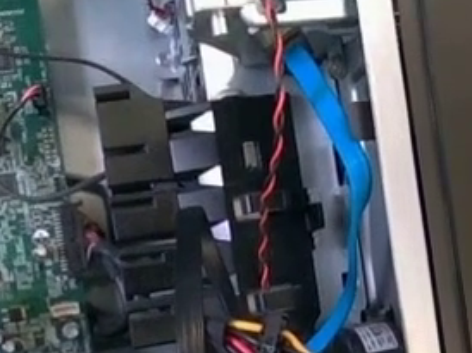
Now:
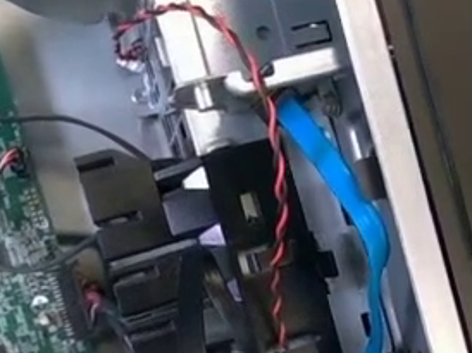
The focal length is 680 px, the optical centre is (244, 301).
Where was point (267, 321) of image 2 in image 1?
[253, 264]
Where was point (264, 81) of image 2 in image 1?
[276, 18]
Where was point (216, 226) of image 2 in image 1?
[216, 167]
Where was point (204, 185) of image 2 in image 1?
[210, 128]
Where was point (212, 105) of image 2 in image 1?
[227, 40]
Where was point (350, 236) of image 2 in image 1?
[341, 196]
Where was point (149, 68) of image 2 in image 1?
[176, 29]
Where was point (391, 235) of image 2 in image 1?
[375, 174]
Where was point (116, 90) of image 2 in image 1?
[142, 50]
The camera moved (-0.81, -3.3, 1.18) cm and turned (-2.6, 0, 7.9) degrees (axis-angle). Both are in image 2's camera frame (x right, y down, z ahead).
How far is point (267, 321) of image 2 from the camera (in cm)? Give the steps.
Same point in image 1: (253, 264)
Lens distortion: small
Corrected for the turn = (253, 264) rotated by (2.6, 0, -7.9) degrees = (246, 232)
Shift in y = 232 - 321 = -89 px
Pixels from centre = 232 - 301 = -69 px
Depth = (focal length * move down - pixels from centre * move ahead) / shift = (680 * (-3.3) - (-69) * 1.18) / (-89) = (-2244 - (-81.42)) / (-89) = -2162.58 / (-89) = 24.3 cm
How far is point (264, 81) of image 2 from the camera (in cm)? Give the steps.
Same point in image 1: (276, 18)
Lens distortion: small
Corrected for the turn = (276, 18) rotated by (2.6, 0, -7.9) degrees = (234, -21)
Shift in y = -21 - 81 = -102 px
Pixels from centre = -21 - 301 = -322 px
Depth = (focal length * move down - pixels from centre * move ahead) / shift = (680 * (-3.3) - (-322) * 1.18) / (-102) = (-2244 - (-379.96)) / (-102) = -1864.04 / (-102) = 18.3 cm
